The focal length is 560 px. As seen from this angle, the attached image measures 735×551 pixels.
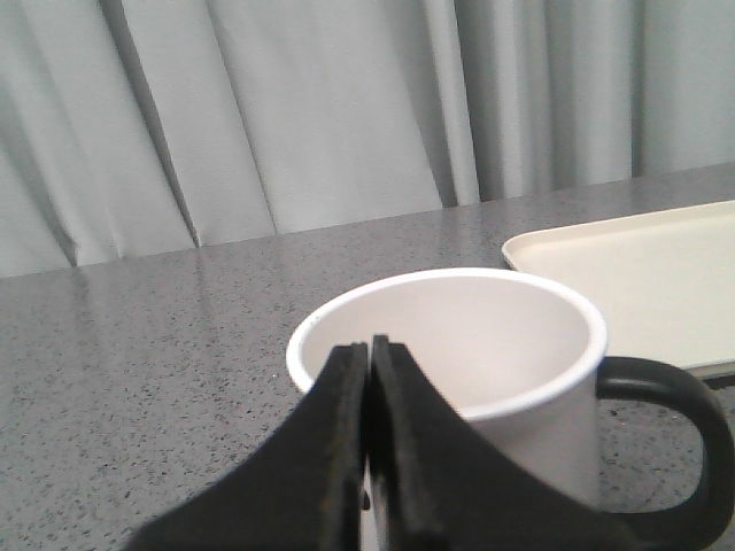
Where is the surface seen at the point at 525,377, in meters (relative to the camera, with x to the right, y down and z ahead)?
(0.054, 0.044, 0.195)

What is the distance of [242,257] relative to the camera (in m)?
0.575

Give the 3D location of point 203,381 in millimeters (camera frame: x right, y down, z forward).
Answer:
(-101, 81, 346)

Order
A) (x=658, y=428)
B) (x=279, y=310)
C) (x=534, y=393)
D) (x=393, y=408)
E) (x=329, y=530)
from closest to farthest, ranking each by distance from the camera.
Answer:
(x=329, y=530) < (x=393, y=408) < (x=534, y=393) < (x=658, y=428) < (x=279, y=310)

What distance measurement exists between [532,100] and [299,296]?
367 mm

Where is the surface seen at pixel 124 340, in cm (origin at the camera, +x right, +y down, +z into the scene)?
(-18.3, 6.8, 42.6)

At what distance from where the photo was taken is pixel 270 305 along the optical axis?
0.446 meters

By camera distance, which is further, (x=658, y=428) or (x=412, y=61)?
(x=412, y=61)

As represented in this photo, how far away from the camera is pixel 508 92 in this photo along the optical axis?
0.619 m

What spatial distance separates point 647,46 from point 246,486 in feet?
2.321

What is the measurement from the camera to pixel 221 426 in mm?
298

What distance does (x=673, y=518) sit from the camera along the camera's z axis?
0.517 ft

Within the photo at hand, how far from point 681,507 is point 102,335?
16.03 inches

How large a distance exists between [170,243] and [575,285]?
0.441 m

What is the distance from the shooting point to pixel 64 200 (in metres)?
0.621

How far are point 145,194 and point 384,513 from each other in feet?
1.927

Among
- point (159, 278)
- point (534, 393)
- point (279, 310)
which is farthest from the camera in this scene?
point (159, 278)

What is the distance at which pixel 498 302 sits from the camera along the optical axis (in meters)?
0.205

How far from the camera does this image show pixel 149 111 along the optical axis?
59.6 cm

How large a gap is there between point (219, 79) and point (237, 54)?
0.121 feet

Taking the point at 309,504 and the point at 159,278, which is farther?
the point at 159,278

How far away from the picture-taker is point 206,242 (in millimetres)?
636

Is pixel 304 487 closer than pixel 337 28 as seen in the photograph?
Yes
